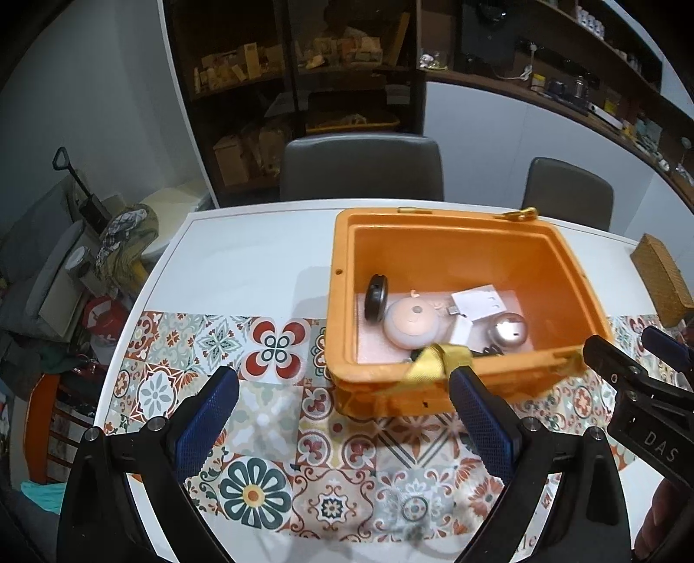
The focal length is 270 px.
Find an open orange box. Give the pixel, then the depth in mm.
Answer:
(343,277), 229 mm

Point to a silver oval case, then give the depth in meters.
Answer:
(509, 331), 0.298 meters

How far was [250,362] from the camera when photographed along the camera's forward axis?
340 mm

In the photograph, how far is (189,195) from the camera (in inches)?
45.10

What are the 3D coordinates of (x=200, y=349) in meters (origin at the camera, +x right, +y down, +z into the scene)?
(-0.215, 0.082, 0.353)

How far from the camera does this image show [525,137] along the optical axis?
688 mm

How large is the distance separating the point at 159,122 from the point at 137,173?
0.402m

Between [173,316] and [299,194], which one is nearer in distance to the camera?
[173,316]

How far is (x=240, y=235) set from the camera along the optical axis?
1.656 feet

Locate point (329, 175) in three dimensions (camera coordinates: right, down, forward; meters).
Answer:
(-0.033, -0.271, 0.565)

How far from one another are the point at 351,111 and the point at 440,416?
1.150 m

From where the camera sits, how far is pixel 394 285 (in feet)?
1.191

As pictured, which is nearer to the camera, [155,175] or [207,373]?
[207,373]

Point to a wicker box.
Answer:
(662, 277)

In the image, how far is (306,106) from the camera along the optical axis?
1065mm

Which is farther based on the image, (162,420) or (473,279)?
(473,279)

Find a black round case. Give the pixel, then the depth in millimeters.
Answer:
[375,298], 315 millimeters

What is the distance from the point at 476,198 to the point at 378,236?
34.23 inches

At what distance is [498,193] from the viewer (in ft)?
2.963

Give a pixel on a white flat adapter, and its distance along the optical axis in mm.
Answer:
(477, 301), 340 mm

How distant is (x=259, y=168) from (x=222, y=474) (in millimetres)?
1138

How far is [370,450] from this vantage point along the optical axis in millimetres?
265
